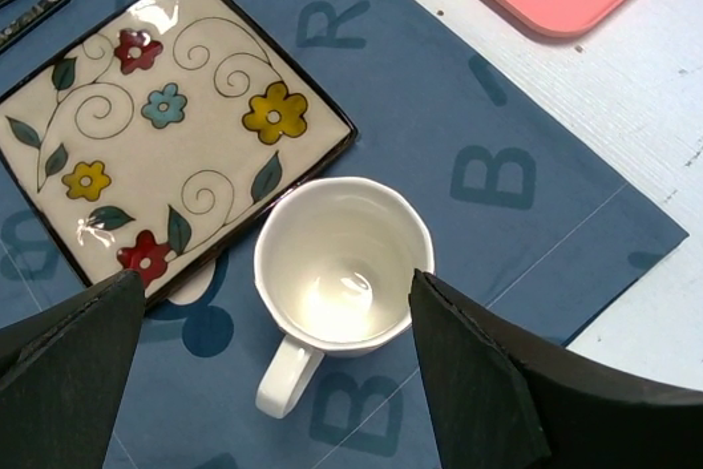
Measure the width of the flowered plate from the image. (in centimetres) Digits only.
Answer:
21.2
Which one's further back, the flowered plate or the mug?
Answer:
flowered plate
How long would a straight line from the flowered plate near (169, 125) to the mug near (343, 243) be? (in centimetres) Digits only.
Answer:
18.2
